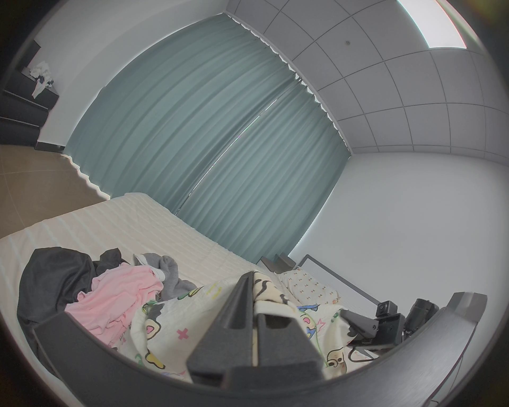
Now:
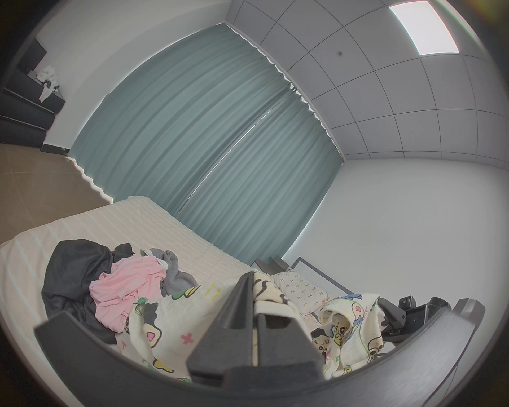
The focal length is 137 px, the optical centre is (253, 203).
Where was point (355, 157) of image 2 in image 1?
[362, 150]
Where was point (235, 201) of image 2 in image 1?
[240, 196]
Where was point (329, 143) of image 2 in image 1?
[337, 136]
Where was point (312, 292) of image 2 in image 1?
[322, 292]
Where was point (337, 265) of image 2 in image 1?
[347, 263]
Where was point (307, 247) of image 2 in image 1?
[314, 244]
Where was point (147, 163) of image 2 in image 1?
[145, 157]
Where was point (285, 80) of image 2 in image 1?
[290, 70]
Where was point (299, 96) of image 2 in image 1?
[305, 87]
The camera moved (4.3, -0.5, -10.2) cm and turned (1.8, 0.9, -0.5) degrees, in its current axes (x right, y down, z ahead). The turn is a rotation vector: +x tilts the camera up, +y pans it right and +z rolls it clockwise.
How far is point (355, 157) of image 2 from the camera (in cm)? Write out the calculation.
Match in image 1: (362, 150)
Lens distortion: too large to triangulate
Depth by eye ≈ 212.7 cm
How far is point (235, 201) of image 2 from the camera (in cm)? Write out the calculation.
Match in image 1: (240, 196)
Lens distortion: small
Without the rotation = (240, 196) rotated by (-1.8, -0.9, 0.5) degrees = (238, 200)
Disparity in x = 238 - 235 = 3 px, too small to triangulate
Depth by eye ≈ 167.7 cm
